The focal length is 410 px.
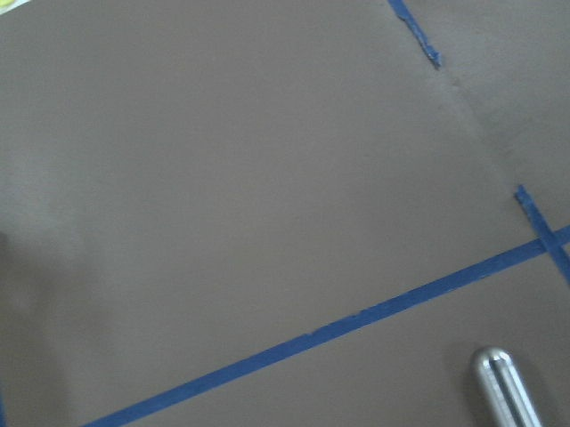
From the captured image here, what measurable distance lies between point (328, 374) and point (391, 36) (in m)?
0.258

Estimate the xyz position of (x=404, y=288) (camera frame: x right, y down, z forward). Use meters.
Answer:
(0.079, 0.048, 0.273)

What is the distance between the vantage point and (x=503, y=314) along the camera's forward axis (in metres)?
0.258

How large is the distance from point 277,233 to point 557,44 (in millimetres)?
248

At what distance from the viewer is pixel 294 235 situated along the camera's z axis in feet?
0.973

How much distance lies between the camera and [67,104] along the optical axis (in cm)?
36.6

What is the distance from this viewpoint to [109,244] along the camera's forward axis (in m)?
0.320

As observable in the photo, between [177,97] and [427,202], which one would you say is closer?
[427,202]

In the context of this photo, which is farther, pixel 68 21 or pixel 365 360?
pixel 68 21

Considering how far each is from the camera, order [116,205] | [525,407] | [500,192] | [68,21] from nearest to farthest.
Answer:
[525,407], [500,192], [116,205], [68,21]

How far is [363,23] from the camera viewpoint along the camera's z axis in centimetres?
33.5

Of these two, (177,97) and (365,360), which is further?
(177,97)

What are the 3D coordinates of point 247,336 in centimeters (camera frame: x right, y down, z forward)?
(-2.6, 8.3, 28.3)

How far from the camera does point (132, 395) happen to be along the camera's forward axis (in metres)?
0.286

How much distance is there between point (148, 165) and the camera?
33.4 cm

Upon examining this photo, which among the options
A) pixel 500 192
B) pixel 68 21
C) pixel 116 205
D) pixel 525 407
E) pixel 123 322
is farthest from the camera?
pixel 68 21

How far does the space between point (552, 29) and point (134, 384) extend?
397 millimetres

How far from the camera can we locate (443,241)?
10.90 inches

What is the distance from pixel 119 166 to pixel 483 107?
11.14 inches

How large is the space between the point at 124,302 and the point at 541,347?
11.02 inches

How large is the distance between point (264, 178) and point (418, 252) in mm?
122

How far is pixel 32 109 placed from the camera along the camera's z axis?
371mm

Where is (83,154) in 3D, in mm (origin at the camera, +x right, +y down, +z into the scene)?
(-170, -52, 348)
